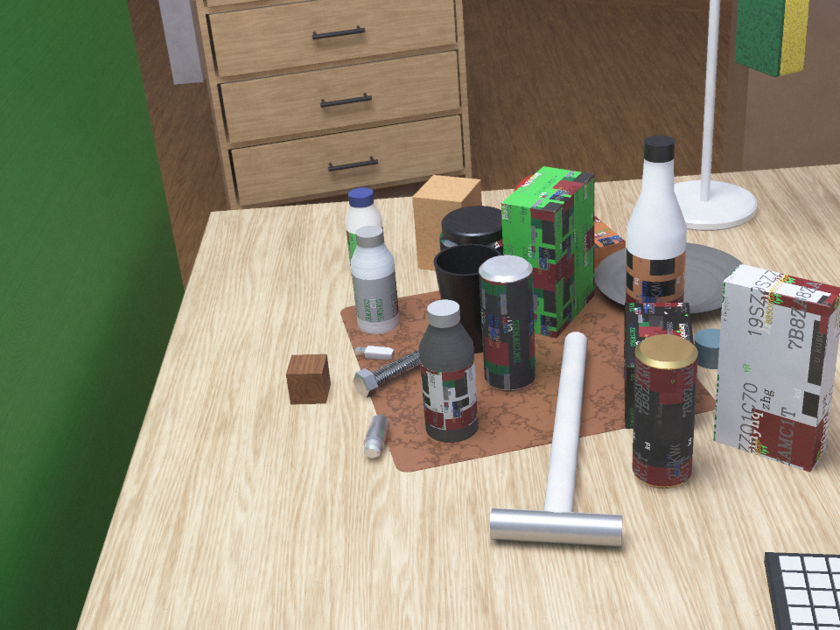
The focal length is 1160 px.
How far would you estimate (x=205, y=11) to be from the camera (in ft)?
8.328

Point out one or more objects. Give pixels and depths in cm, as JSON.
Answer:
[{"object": "can", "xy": [507, 322], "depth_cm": 114.7}]

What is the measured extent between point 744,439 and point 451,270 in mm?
366

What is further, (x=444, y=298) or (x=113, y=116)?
(x=113, y=116)

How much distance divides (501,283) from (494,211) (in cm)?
23.8

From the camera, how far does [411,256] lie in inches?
58.05

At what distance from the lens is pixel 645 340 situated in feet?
3.305

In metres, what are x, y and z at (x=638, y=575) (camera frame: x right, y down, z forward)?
(0.178, 0.212, 0.949)

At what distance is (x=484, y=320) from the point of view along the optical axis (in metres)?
1.164

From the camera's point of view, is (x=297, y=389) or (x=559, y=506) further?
(x=297, y=389)

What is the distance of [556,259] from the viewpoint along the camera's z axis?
48.37 inches

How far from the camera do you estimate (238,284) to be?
4.734 feet

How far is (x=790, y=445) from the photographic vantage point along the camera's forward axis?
1.046 meters

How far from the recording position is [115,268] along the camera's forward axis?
1.357 metres

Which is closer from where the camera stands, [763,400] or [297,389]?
[763,400]

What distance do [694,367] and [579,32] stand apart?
3.552 m

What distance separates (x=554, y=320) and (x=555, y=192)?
140mm

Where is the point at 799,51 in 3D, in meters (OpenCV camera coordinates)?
(0.417, -0.290, 1.279)
